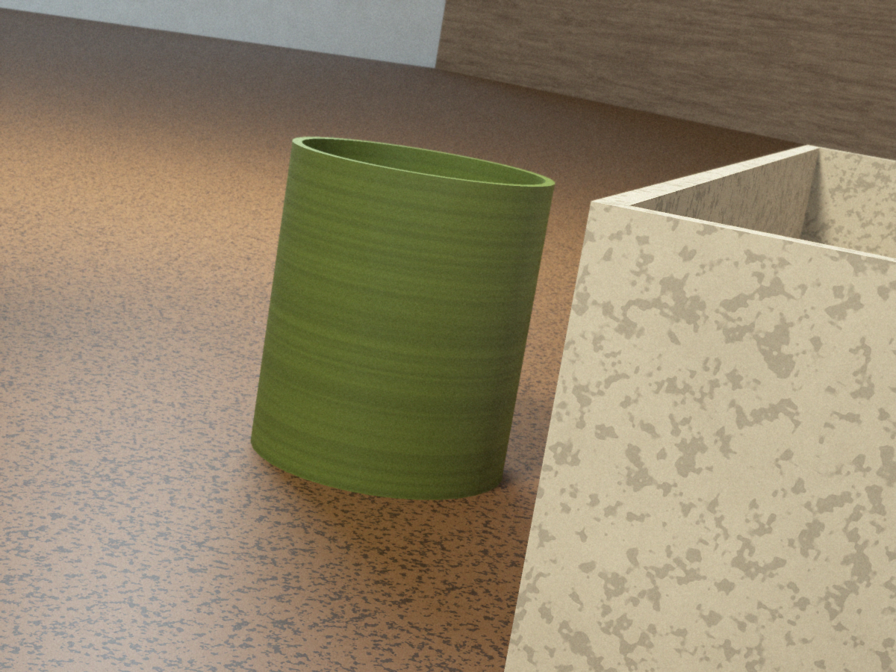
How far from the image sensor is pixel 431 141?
179.3cm

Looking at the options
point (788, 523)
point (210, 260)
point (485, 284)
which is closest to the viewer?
point (788, 523)

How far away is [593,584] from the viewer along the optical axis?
0.247 m

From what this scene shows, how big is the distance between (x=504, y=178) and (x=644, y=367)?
0.266m

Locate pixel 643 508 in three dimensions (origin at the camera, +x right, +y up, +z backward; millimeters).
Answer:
(33, -29, -242)

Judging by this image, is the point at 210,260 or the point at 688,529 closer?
the point at 688,529

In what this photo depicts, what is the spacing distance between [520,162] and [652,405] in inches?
58.41

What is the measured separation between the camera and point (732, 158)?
2470mm

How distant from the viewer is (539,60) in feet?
13.895

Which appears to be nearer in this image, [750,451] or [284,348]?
[750,451]

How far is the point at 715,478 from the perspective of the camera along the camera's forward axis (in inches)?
9.34

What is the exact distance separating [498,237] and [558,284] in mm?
458

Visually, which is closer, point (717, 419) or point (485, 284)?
point (717, 419)

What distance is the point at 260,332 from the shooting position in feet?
2.089

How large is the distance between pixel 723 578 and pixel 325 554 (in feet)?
0.571

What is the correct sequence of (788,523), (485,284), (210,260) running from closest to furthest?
(788,523) < (485,284) < (210,260)

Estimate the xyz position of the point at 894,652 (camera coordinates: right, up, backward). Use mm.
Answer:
(71, -51, -232)

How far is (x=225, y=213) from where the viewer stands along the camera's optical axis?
952mm

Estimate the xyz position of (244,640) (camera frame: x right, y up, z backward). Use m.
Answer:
(-0.047, -0.070, -0.333)

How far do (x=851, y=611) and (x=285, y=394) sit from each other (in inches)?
9.89

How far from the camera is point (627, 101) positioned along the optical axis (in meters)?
3.977

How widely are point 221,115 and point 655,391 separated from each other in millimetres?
1483

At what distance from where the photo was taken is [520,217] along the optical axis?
1.455ft
